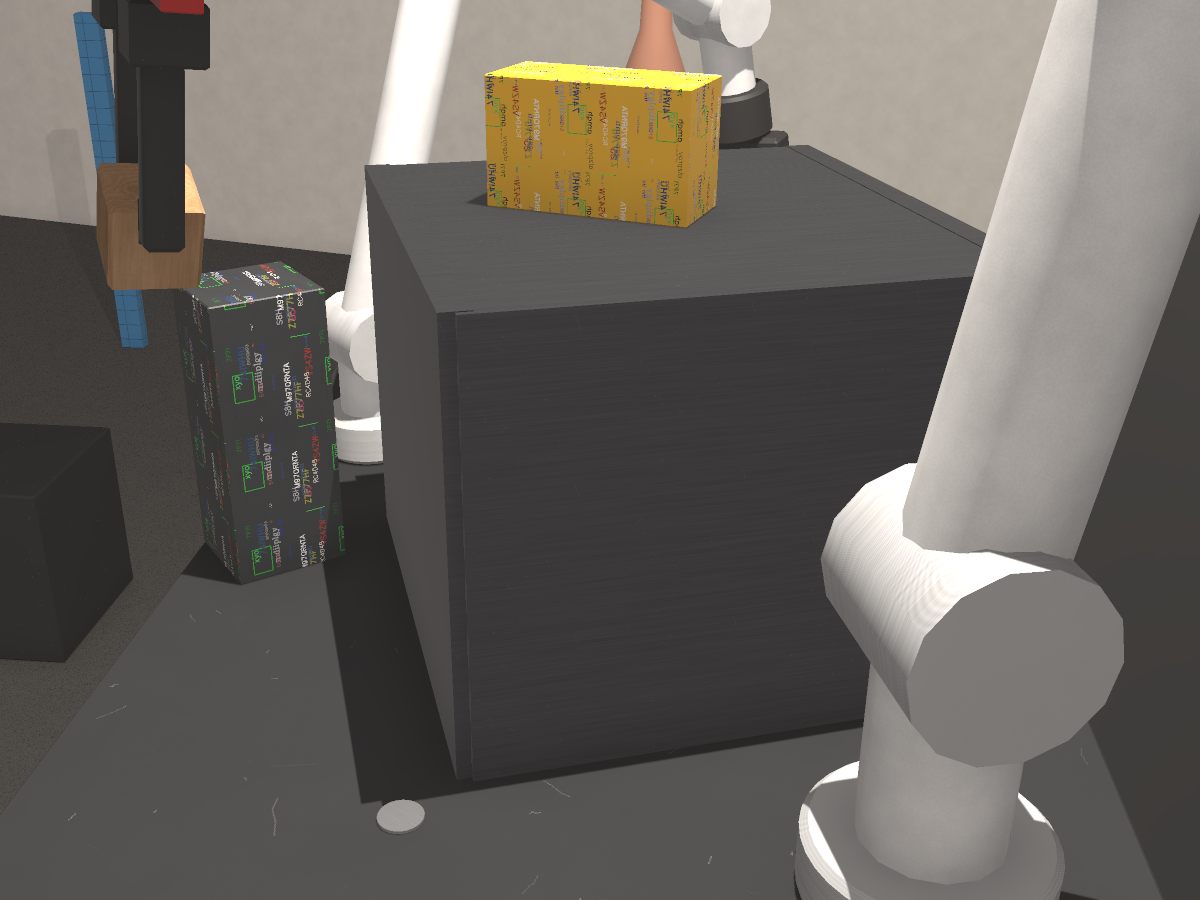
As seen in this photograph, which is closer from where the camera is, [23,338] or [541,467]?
[541,467]

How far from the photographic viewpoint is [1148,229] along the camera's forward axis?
463 mm

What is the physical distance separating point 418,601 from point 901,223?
0.360 meters

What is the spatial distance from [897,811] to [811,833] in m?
0.050

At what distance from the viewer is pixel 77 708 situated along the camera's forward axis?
7.357 ft

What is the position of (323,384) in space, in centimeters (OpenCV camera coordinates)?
(-18.0, -4.3, 85.6)

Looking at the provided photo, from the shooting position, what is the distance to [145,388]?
3568 millimetres

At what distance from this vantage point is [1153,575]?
107.2cm

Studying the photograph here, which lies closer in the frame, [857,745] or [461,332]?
[461,332]

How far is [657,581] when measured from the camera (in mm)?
672

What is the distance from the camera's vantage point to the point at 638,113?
0.709 meters

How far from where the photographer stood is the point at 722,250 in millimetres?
685

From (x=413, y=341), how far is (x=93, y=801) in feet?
0.943

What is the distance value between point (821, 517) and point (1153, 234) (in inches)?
10.16

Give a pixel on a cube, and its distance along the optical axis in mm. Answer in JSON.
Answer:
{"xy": [123, 235], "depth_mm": 416}

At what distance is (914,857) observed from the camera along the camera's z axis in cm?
57.6

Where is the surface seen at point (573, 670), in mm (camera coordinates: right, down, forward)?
(-14, 114, 680)

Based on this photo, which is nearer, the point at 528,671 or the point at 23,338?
the point at 528,671
